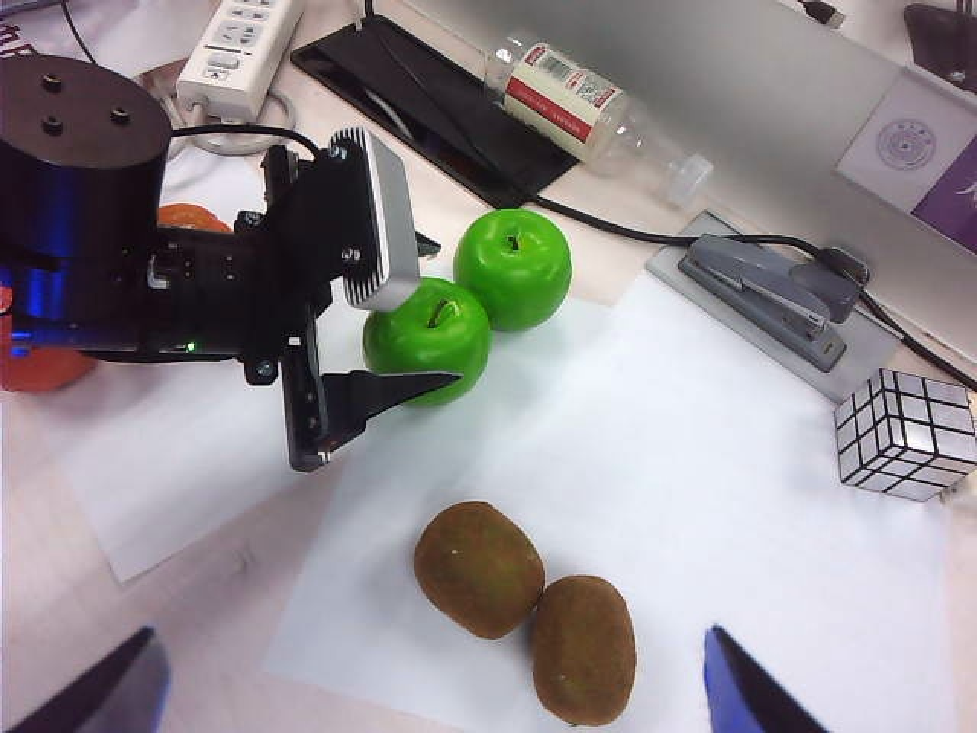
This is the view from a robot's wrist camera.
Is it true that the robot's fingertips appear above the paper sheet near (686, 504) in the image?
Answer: no
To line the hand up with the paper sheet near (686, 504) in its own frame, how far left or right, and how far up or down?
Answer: 4.9 inches right, then 8.9 inches down
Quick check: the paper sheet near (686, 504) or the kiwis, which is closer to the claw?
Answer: kiwis
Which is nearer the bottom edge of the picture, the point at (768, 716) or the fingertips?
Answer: the point at (768, 716)
